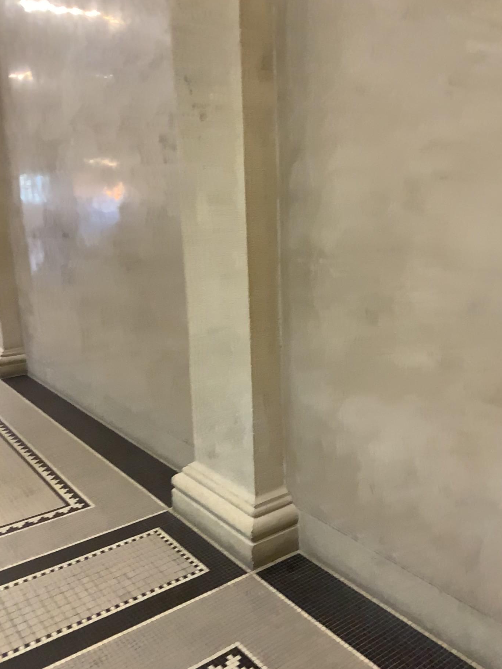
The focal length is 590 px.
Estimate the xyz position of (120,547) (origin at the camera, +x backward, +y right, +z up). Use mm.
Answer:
(-2834, -626, -1025)

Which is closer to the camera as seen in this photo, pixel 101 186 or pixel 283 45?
pixel 283 45

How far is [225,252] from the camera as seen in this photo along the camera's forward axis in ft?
8.52

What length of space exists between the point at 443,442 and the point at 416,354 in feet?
1.04

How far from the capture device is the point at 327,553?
8.54 ft

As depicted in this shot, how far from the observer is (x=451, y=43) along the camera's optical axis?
1.77m

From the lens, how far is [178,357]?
3.45 m

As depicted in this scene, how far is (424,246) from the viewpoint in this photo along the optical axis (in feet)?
6.44

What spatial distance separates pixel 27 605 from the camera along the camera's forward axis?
2433mm

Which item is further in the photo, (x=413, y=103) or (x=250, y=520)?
(x=250, y=520)

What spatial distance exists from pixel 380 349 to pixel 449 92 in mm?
895

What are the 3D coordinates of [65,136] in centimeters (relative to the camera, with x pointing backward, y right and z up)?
(-438, -137, 146)

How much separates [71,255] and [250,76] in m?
2.70

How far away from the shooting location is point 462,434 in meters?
1.94

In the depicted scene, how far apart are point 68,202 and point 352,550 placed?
11.0 ft

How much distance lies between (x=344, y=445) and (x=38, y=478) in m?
2.12

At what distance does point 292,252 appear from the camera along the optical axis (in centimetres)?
252

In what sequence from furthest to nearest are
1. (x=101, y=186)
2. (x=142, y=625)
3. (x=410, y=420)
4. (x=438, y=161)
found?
(x=101, y=186), (x=142, y=625), (x=410, y=420), (x=438, y=161)

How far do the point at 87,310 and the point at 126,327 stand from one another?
70 centimetres

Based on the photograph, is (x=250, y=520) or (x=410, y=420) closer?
(x=410, y=420)

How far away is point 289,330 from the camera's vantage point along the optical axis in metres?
2.61

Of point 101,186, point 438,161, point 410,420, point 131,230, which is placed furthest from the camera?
point 101,186

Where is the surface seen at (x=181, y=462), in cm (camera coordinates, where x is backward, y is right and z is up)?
(-360, -42, -78)
